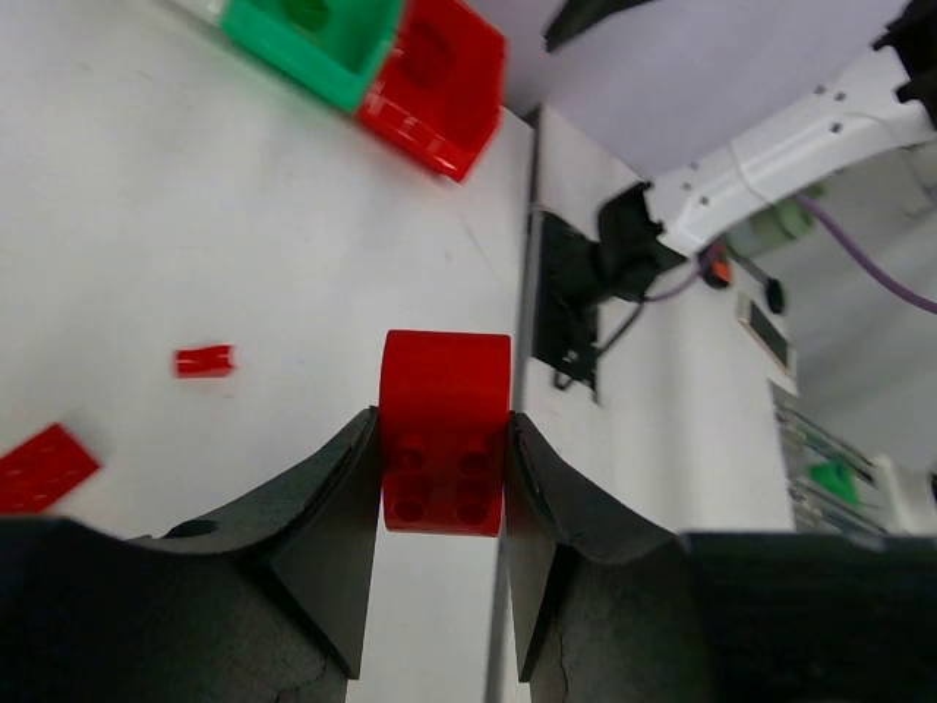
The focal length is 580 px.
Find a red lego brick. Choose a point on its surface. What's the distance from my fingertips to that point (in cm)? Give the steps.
Where the fingertips would meet: pixel (443, 423), depth ≈ 14.9 cm
Red lego brick: pixel (444, 440), depth ≈ 13.8 cm
Ahead = object depth - fingertip depth = 13.8 - 14.9 = -1.1 cm
Right of the fingertips ≈ 0.1 cm
Down from the fingertips ≈ 0.3 cm
Distance = √(ahead² + right² + down²) = √((-1.1)² + 0.1² + 0.3²) = 1.1 cm
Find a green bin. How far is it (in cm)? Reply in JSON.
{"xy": [315, 30], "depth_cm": 53.7}
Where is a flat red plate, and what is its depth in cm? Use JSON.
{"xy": [44, 469], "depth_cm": 27.0}
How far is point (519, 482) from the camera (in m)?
0.11
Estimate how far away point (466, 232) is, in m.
0.58
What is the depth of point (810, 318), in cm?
127.2
